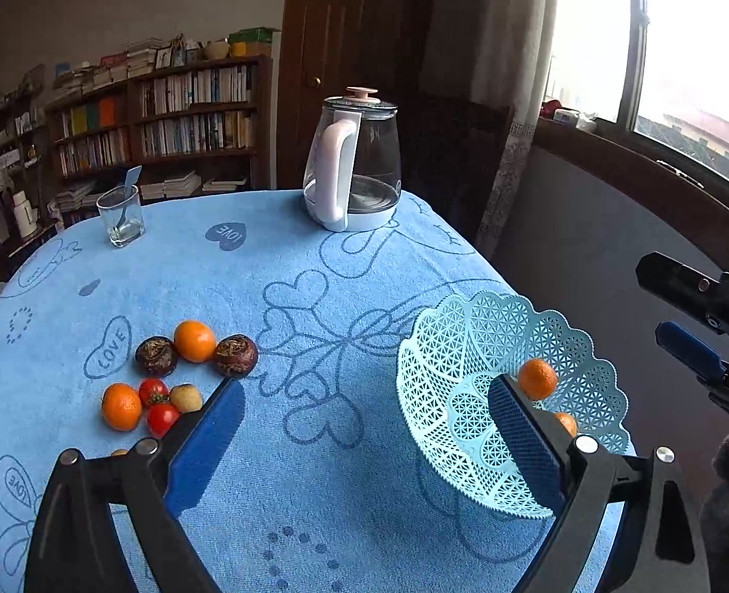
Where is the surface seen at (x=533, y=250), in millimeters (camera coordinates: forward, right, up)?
(964, 573, 152)

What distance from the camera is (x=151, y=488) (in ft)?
0.163

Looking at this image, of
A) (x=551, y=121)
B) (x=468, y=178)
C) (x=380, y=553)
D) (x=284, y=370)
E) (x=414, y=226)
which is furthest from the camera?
(x=468, y=178)

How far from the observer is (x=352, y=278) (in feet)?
1.201

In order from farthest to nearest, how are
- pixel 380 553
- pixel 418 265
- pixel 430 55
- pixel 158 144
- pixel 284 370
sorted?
pixel 158 144
pixel 430 55
pixel 418 265
pixel 284 370
pixel 380 553

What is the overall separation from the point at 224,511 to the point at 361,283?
27.2 centimetres

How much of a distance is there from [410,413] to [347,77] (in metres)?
1.809

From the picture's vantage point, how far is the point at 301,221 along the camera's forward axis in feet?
1.526

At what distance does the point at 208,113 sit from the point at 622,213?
184.6cm

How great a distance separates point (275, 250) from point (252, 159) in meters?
1.462

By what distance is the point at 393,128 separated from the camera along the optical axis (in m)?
0.406

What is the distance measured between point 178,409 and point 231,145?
1674mm

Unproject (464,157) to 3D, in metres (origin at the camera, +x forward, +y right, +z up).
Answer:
(1.077, 0.379, 0.523)

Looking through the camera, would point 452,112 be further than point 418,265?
Yes

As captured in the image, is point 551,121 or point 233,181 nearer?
point 551,121

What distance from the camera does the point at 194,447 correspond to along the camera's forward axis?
7.2cm

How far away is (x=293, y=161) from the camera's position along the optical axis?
174.5cm

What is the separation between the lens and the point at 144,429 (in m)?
0.195

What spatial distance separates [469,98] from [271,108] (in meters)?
1.108

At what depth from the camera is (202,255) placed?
37.2 cm

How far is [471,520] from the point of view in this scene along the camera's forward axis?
0.572 ft

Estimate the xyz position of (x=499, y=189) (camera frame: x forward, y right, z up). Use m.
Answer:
(0.993, 0.470, 0.369)

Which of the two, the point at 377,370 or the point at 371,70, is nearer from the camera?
the point at 377,370
